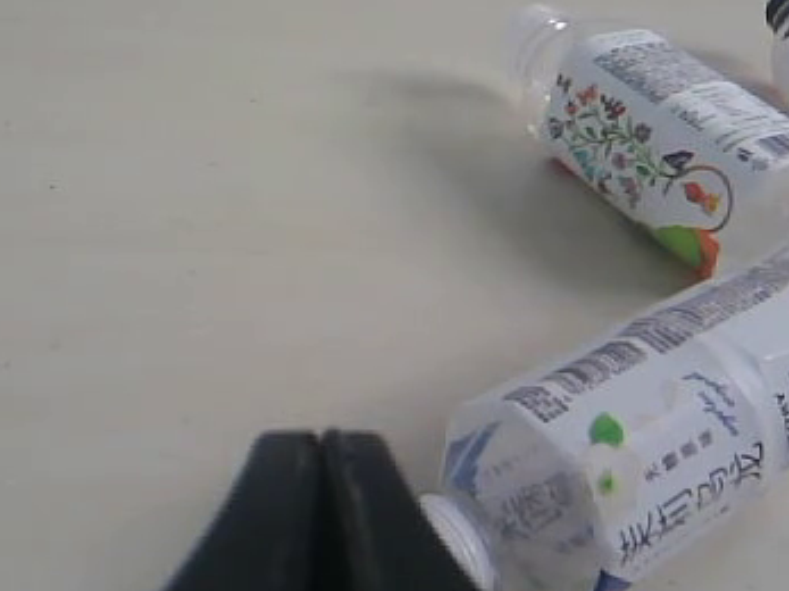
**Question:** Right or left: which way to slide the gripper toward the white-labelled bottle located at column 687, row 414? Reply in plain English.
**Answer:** The side of the gripper that the white-labelled bottle located at column 687, row 414 is on is the right.

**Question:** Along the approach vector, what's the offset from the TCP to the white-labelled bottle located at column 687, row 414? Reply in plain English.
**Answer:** Depth-wise, along the approach, the white-labelled bottle located at column 687, row 414 lies in front of the fingers by 16.9 cm.

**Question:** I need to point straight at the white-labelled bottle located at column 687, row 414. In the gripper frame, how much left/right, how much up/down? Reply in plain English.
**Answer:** To center the white-labelled bottle located at column 687, row 414 on the tool axis, the gripper moves 10.0 cm right and 8.8 cm down.

